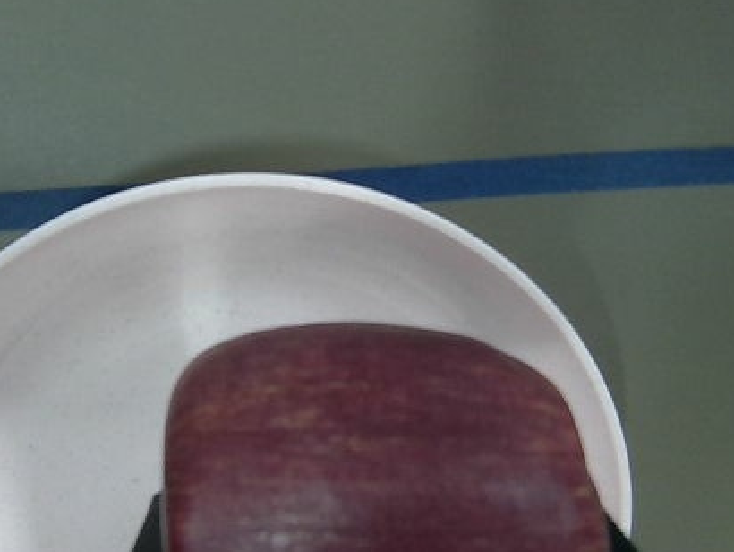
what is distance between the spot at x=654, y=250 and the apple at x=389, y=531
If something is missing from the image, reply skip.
The spot at x=654, y=250 and the apple at x=389, y=531 are 0.146 meters apart.

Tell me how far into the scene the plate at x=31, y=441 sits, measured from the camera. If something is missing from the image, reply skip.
In camera coordinates, the plate at x=31, y=441 has a depth of 0.215 meters.

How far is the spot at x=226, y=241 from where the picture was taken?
The picture puts the spot at x=226, y=241 at a depth of 0.202 meters.

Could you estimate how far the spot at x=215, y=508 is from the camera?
The spot at x=215, y=508 has a depth from the camera of 0.117 meters.

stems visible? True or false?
false

